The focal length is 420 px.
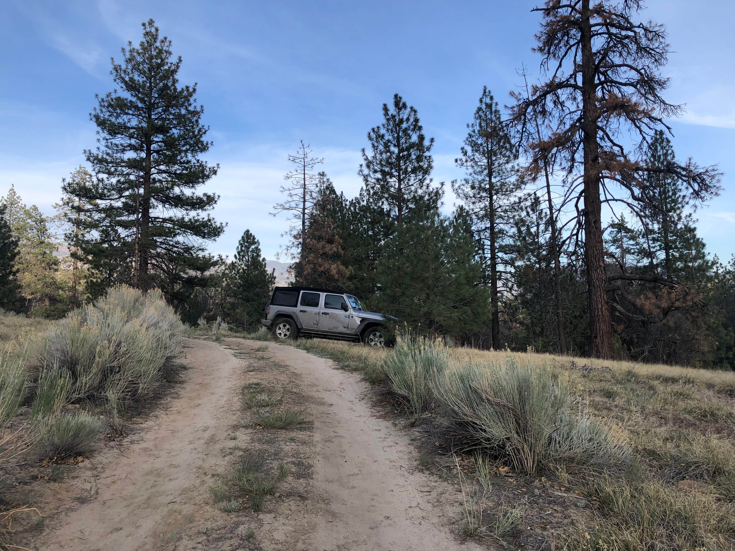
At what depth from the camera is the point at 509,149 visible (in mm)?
15953

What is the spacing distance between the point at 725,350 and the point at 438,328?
38.9m

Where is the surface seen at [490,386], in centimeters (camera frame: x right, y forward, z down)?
(136, 463, 123)

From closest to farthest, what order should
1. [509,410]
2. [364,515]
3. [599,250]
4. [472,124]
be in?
[364,515], [509,410], [599,250], [472,124]

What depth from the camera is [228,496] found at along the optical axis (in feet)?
11.4

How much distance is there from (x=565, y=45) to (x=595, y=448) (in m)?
15.2

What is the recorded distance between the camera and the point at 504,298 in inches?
978

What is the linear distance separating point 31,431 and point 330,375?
5.67 meters

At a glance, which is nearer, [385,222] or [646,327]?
[646,327]

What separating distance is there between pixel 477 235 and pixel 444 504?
22357 mm

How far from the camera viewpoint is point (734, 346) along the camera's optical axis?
37.4 metres

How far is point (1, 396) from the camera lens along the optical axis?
3227 millimetres

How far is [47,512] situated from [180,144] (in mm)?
21196

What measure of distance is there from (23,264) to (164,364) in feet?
132

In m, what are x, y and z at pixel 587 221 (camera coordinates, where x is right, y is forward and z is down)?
(7.16, 13.61, -1.77)

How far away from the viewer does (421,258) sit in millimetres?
12180

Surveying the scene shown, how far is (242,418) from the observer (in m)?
5.51

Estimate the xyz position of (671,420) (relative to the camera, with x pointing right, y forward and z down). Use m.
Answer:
(4.19, 5.75, 2.00)

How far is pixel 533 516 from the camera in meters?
3.27

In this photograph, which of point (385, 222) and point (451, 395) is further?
point (385, 222)

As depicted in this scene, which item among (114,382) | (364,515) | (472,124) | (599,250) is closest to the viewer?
(364,515)

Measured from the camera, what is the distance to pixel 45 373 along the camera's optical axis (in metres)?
5.43

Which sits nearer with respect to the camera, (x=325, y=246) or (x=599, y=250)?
(x=599, y=250)
